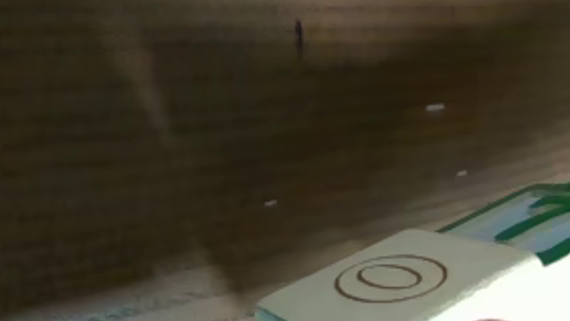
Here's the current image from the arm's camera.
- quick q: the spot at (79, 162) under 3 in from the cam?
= no
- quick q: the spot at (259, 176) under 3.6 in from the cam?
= no
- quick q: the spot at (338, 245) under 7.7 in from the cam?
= yes
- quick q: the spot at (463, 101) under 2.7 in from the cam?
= no
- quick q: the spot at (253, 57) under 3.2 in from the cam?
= no
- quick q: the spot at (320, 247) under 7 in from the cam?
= yes
